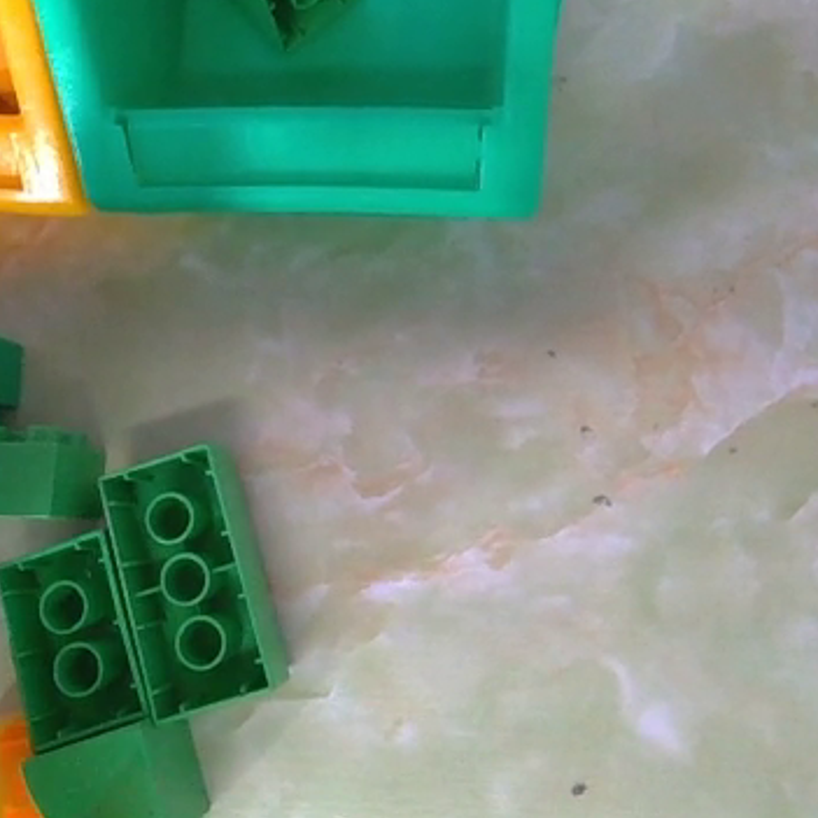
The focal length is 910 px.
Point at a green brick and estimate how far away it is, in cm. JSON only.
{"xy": [208, 642], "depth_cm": 23.2}
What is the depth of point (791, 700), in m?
0.224
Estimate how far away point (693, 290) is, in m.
0.250
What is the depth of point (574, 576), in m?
0.238
